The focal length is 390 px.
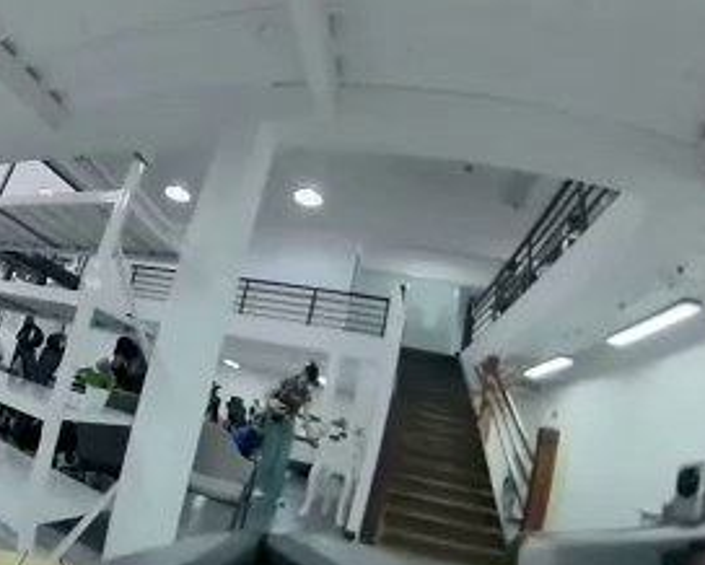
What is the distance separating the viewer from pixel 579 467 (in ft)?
14.53

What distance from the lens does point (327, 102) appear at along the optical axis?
186.9 centimetres

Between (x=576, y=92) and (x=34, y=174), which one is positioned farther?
(x=34, y=174)

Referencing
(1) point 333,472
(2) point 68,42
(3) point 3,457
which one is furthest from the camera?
(1) point 333,472

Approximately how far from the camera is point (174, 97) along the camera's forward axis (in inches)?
83.45

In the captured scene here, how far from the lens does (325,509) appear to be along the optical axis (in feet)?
11.50

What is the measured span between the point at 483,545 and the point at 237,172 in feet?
11.97

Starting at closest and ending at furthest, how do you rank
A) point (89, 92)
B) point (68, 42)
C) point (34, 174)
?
1. point (68, 42)
2. point (89, 92)
3. point (34, 174)

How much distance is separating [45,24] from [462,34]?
208.7 cm

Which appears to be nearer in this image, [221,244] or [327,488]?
[221,244]

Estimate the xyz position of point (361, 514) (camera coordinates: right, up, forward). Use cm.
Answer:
(14.9, -188.6, 290.6)

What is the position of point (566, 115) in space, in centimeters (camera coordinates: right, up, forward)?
(112.3, 86.7, 196.6)

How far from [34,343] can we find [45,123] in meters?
1.51

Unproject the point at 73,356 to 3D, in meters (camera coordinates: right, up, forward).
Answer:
(-0.910, -0.228, 1.053)

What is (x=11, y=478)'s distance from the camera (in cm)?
112.0

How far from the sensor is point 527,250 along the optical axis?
495.6 centimetres

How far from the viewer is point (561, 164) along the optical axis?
6.260ft

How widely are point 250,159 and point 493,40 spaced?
124.0 cm

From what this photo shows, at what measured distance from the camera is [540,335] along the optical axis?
4.70 meters

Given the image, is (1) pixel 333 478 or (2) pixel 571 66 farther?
(1) pixel 333 478

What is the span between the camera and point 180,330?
5.060 ft

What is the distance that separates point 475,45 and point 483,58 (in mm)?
82

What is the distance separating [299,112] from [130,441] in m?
1.78
